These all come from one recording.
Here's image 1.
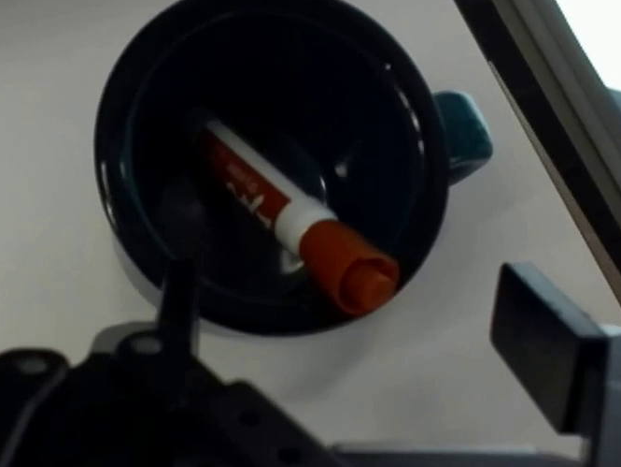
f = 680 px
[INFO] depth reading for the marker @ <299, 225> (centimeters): 20
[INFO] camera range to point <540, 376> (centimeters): 15
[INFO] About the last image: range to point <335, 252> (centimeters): 18
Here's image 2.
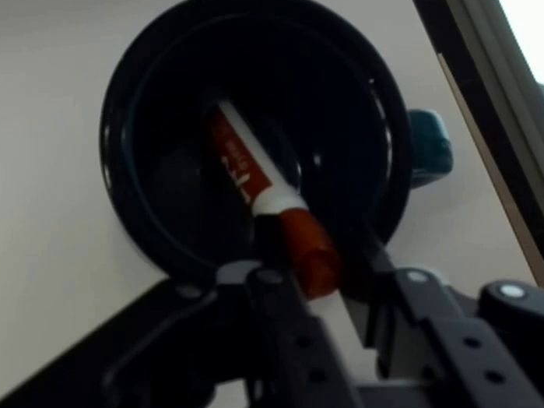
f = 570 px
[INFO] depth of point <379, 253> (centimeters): 15
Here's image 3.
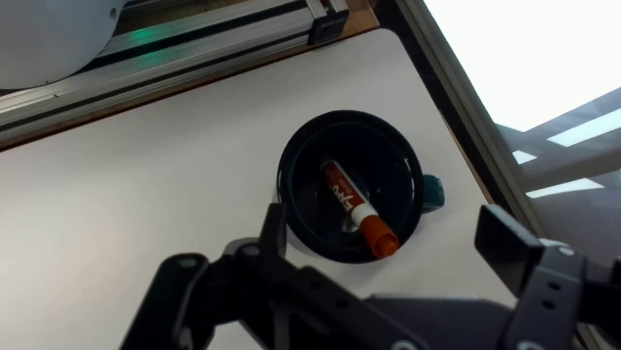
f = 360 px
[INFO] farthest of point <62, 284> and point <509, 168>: point <509, 168>
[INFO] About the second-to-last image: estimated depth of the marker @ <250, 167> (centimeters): 19
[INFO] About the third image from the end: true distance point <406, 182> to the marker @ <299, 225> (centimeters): 5
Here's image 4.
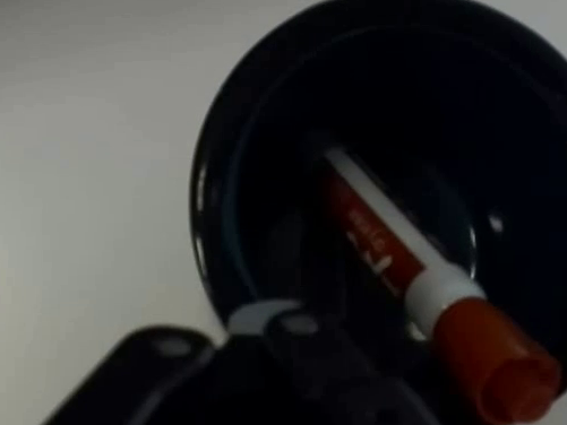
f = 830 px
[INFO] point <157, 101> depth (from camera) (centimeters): 28
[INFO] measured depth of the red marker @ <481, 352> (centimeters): 17
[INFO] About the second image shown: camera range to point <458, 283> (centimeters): 30
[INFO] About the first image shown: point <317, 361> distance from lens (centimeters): 28
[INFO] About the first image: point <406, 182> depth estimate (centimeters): 22
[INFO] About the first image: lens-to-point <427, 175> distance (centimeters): 22
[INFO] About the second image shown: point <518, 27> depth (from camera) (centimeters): 114
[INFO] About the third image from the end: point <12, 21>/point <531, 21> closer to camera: point <12, 21>
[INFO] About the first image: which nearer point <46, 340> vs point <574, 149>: point <46, 340>
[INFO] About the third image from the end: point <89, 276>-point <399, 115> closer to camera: point <399, 115>
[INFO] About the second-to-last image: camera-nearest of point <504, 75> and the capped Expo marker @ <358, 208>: capped Expo marker @ <358, 208>
